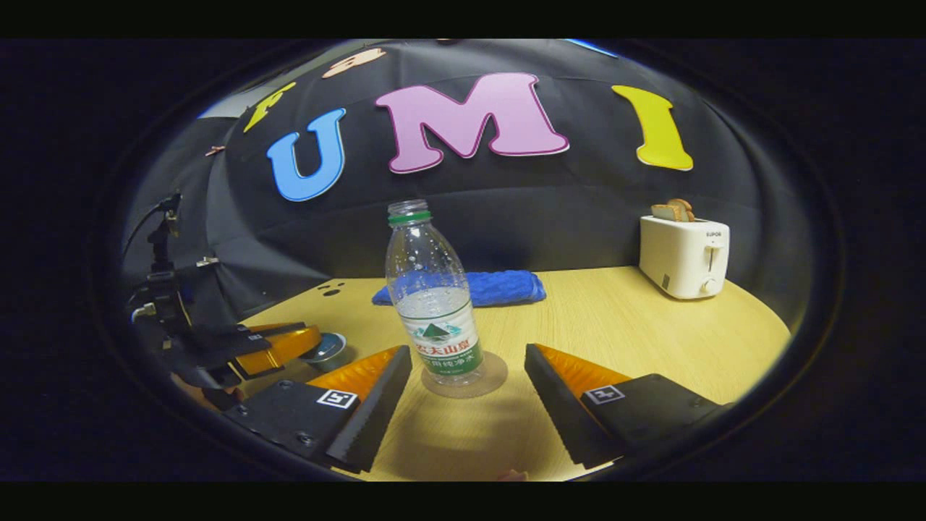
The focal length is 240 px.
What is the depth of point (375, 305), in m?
0.509
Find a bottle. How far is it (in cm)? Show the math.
Position in the image: (434, 303)
Edges: (392, 304), (468, 285)
Size in the image = sqrt((468 - 392)^2 + (304 - 285)^2) = 78 px
Real size: about 6.6 cm
Depth = focal length * real size / size in the image = 240 * 6.6 / 78 = 20.3 cm
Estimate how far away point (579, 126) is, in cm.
38.1
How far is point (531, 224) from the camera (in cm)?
53.3
